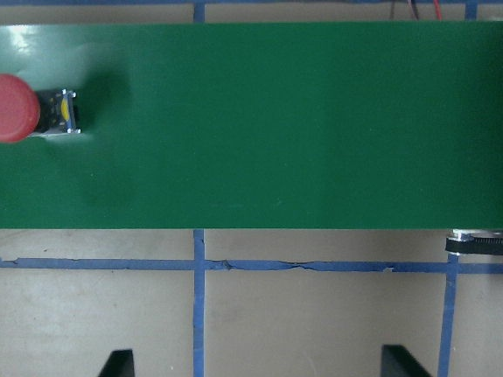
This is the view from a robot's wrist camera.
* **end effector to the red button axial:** 10.5 cm
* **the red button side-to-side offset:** left by 14.9 cm
